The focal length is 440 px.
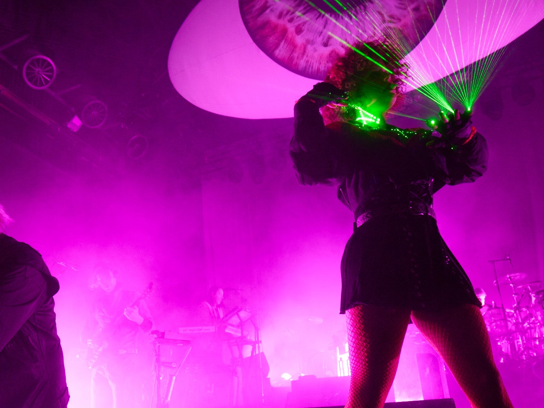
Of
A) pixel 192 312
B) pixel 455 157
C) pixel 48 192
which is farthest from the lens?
pixel 192 312

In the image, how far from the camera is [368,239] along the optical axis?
1791 millimetres

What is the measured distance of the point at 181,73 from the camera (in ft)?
20.9

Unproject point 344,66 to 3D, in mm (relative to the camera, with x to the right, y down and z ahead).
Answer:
(316, -595, 2091)

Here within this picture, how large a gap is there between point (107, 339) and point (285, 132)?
6104 mm

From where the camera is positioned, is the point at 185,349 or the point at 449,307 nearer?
the point at 449,307

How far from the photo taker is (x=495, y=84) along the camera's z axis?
9.77 meters

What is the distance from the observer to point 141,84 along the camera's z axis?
865 cm

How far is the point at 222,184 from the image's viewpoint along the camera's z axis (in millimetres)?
11420

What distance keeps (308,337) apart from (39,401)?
334 inches

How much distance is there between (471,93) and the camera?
30.3ft

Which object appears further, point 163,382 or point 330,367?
point 330,367

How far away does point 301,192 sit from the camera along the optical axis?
10.8 meters

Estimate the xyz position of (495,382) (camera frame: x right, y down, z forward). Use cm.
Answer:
(78, 63, 154)

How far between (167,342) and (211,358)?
1639 mm

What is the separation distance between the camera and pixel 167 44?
25.9 feet

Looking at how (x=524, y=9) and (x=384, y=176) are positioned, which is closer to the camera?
(x=384, y=176)

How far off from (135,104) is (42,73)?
210 centimetres

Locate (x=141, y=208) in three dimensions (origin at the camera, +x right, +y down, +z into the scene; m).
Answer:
(-3.17, 0.16, 10.64)

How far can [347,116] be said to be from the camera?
2119mm

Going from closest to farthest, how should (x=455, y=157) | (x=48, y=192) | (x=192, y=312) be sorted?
(x=455, y=157) → (x=48, y=192) → (x=192, y=312)

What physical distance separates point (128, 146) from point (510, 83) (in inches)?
315

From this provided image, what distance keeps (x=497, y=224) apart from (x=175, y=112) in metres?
7.05
